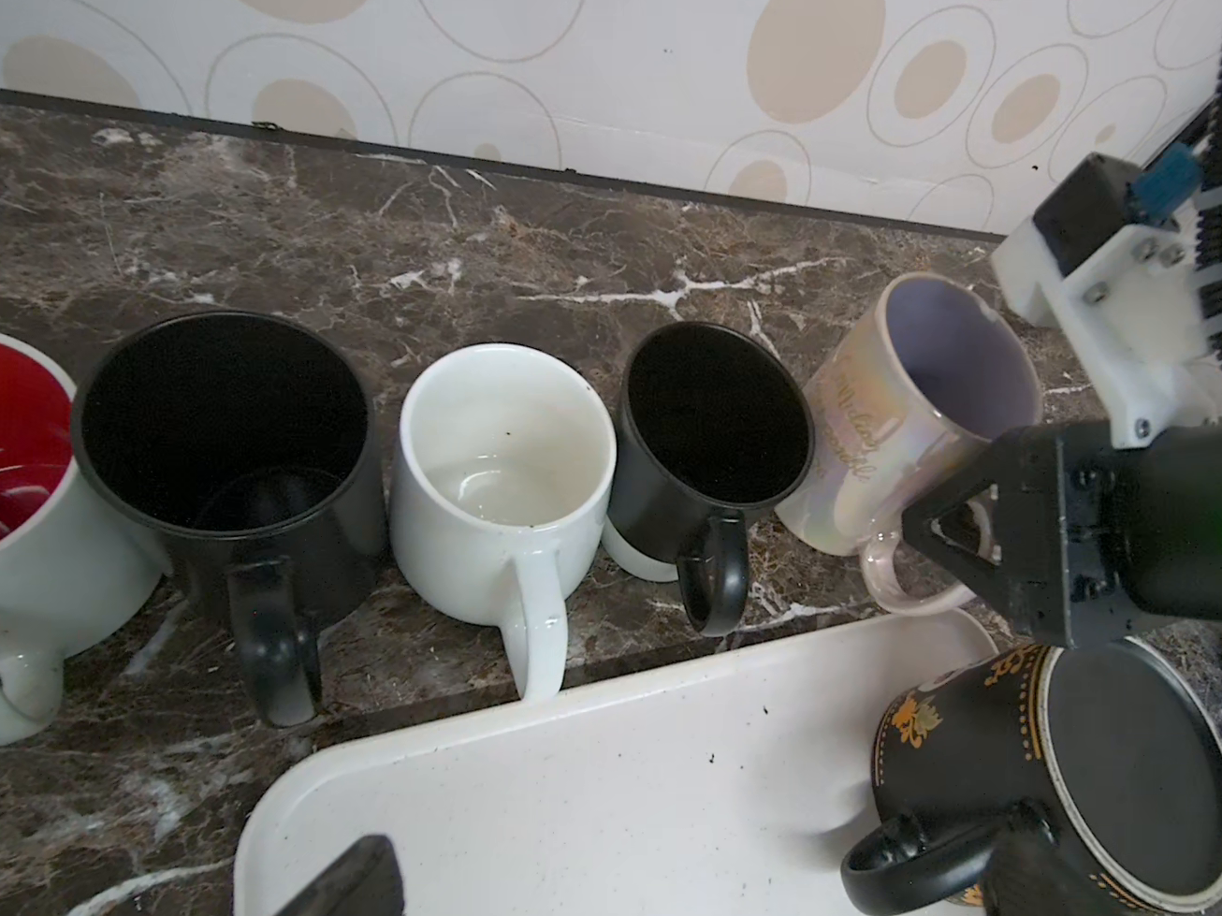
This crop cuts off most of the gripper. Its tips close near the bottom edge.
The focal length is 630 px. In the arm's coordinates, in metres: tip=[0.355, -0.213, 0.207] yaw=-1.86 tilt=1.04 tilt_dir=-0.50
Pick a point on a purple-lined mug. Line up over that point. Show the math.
Purple-lined mug: pixel (896, 370)
Going straight down, the gripper lands at: (527, 907)
Gap right in the picture: about 0.106 m
Gap up in the picture: about 0.174 m
Picture right, in the arm's axes = (cos(yaw), sin(yaw)) = (cos(-1.86), sin(-1.86)) = (-0.285, -0.958)
Picture up, in the arm's axes = (-sin(yaw), cos(yaw)) = (0.958, -0.285)
Move = gap right * picture right + gap up * picture up = 0.106 * (-0.285, -0.958) + 0.174 * (0.958, -0.285) = (0.136, -0.151) m
New position = tip + move = (0.355, -0.213) + (0.136, -0.151) = (0.491, -0.364) m
Length of the move = sqrt(0.136^2 + (-0.151)^2) = 0.203 m
Lined up before moving (within 0.02 m)? 0.203 >= 0.02, so no
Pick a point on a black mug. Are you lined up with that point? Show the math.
Black mug: pixel (709, 417)
Going straight down, the gripper lands at: (527, 907)
Gap right in the picture: about 0.057 m
Gap up in the picture: about 0.202 m
Picture right, in the arm's axes = (cos(yaw), sin(yaw)) = (cos(-1.86), sin(-1.86)) = (-0.285, -0.958)
Picture up, in the arm's axes = (-sin(yaw), cos(yaw)) = (0.958, -0.285)
Move = gap right * picture right + gap up * picture up = 0.057 * (-0.285, -0.958) + 0.202 * (0.958, -0.285) = (0.177, -0.112) m
New position = tip + move = (0.355, -0.213) + (0.177, -0.112) = (0.532, -0.325) m
Length of the move = sqrt(0.177^2 + (-0.112)^2) = 0.209 m
Lined up (within 0.02 m)? 0.209 >= 0.02, so no
